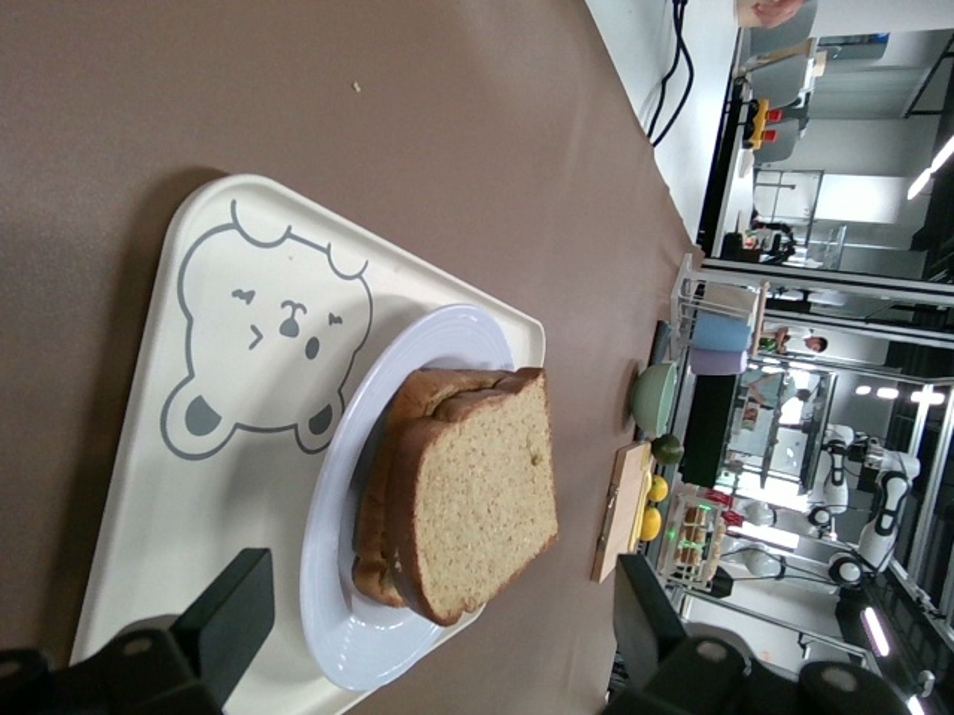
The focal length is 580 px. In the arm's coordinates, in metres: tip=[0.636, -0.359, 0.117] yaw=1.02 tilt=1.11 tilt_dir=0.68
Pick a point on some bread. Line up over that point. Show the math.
Bread: at (468, 510)
Spot straight below the gripper: (173, 477)
Gap right in the picture ~ 0.106 m
Gap up in the picture ~ -0.063 m
Picture right, in the arm's axes = (cos(yaw), sin(yaw)) = (cos(1.02), sin(1.02)) = (0.523, 0.852)
Picture up, in the arm's axes = (-sin(yaw), cos(yaw)) = (-0.852, 0.523)
Move = gap right * picture right + gap up * picture up = 0.106 * (0.523, 0.852) + (-0.063) * (-0.852, 0.523) = (0.109, 0.057) m
New position = tip + move = (0.636, -0.359) + (0.109, 0.057) = (0.745, -0.302) m
Length of the move = sqrt(0.109**2 + 0.057**2) = 0.123 m
Already lined up (within 0.02 m)? 0.123 >= 0.02, so no
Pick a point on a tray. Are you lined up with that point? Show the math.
Tray: at (279, 298)
Spot straight below the gripper: (173, 477)
Gap right in the picture ~ 0.064 m
Gap up in the picture ~ 0.053 m
Picture right, in the arm's axes = (cos(yaw), sin(yaw)) = (cos(1.02), sin(1.02)) = (0.523, 0.852)
Picture up, in the arm's axes = (-sin(yaw), cos(yaw)) = (-0.852, 0.523)
Move = gap right * picture right + gap up * picture up = 0.064 * (0.523, 0.852) + 0.053 * (-0.852, 0.523) = (-0.012, 0.082) m
New position = tip + move = (0.636, -0.359) + (-0.012, 0.082) = (0.624, -0.277) m
Length of the move = sqrt((-0.012)**2 + 0.082**2) = 0.083 m
Lined up (within 0.02 m)? 0.083 >= 0.02, so no
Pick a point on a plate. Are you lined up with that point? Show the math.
Plate: at (365, 641)
Spot straight below the gripper: (173, 477)
Gap right in the picture ~ 0.065 m
Gap up in the picture ~ -0.136 m
Picture right, in the arm's axes = (cos(yaw), sin(yaw)) = (cos(1.02), sin(1.02)) = (0.523, 0.852)
Picture up, in the arm's axes = (-sin(yaw), cos(yaw)) = (-0.852, 0.523)
Move = gap right * picture right + gap up * picture up = 0.065 * (0.523, 0.852) + (-0.136) * (-0.852, 0.523) = (0.150, -0.016) m
New position = tip + move = (0.636, -0.359) + (0.150, -0.016) = (0.786, -0.375) m
Length of the move = sqrt(0.150**2 + (-0.016)**2) = 0.151 m
Lined up (within 0.02 m)? 0.151 >= 0.02, so no
